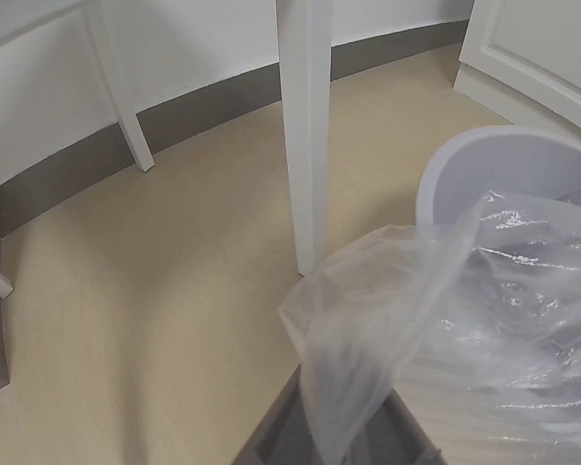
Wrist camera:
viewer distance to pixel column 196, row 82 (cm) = 52
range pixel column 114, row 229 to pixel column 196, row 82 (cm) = 30
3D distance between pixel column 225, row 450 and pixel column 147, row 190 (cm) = 41
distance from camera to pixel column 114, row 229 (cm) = 46
